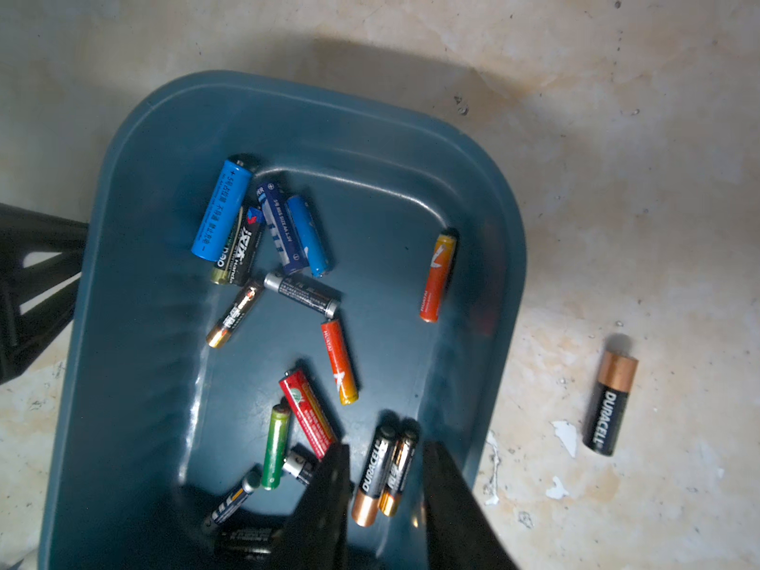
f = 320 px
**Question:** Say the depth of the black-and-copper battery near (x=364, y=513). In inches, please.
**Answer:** roughly 7 in

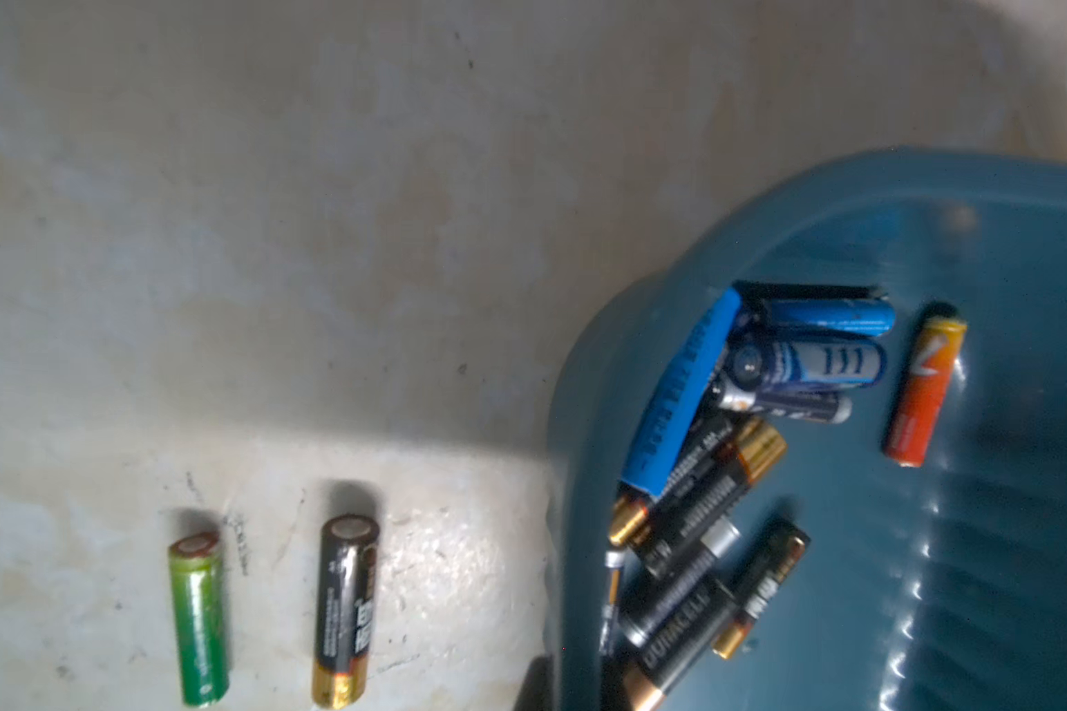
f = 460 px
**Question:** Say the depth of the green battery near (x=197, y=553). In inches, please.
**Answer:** roughly 4 in

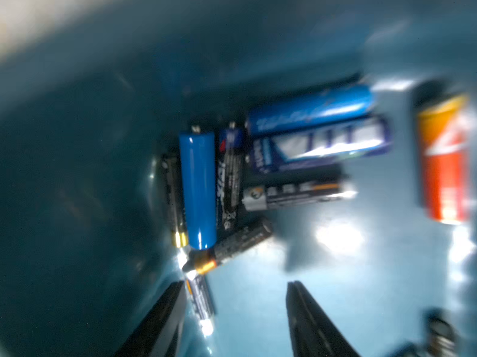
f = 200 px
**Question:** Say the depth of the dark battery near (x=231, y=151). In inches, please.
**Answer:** roughly 3 in

